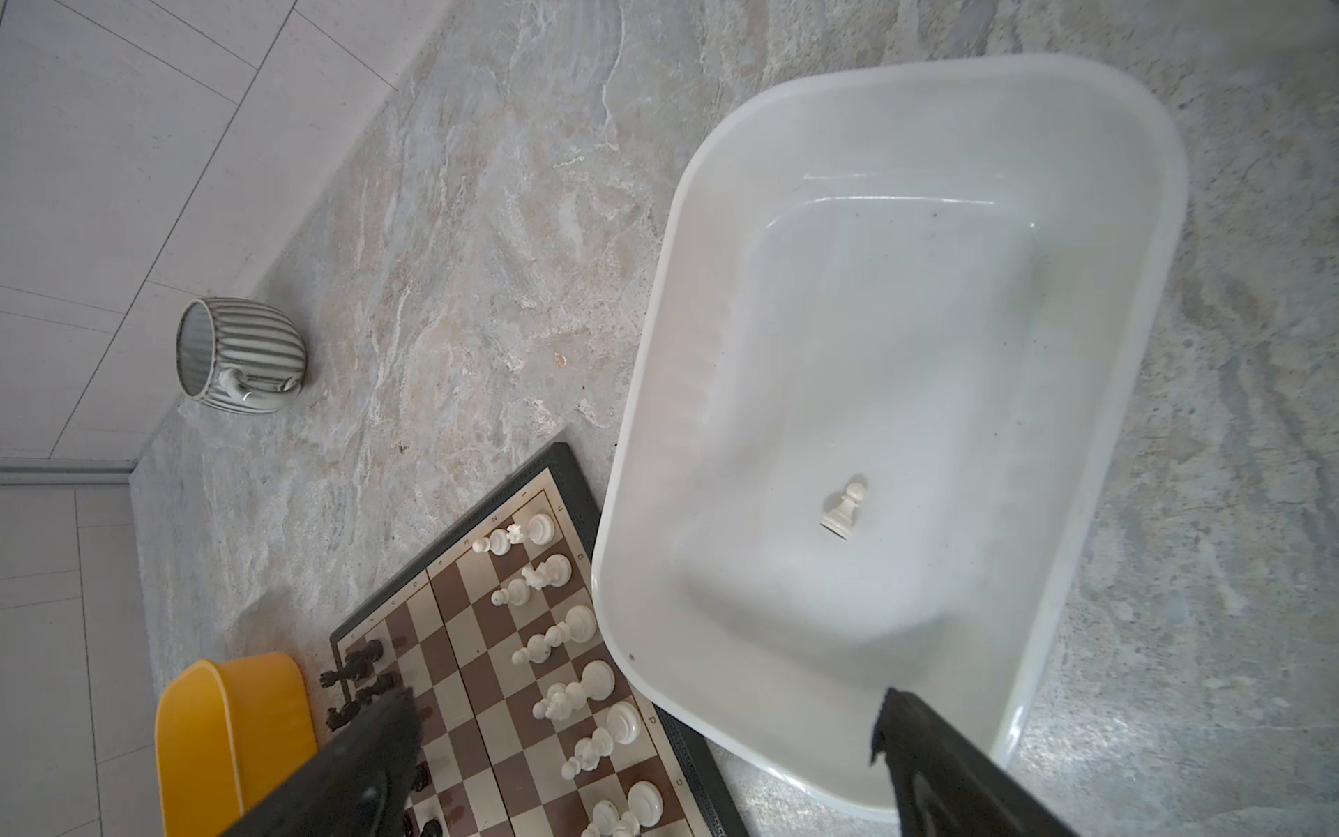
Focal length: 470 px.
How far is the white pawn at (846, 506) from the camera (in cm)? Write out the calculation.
Real span ≈ 2.5 cm
Opposite edges: (832, 531), (861, 484)
Apparent span = √((861 - 832)² + (531 - 484)²) = 55 px
Depth = focal length × real span / apparent span = 470 × 2.5 / 55 = 21.4 cm
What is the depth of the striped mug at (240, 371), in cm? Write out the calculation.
Real span ≈ 10.0 cm
Opposite edges: (238, 412), (244, 299)
Apparent span = √((244 - 238)² + (412 - 299)²) = 113 px
Depth = focal length × real span / apparent span = 470 × 10.0 / 113 = 41.6 cm
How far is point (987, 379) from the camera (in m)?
0.201
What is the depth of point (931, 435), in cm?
21.0
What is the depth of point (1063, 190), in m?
0.175
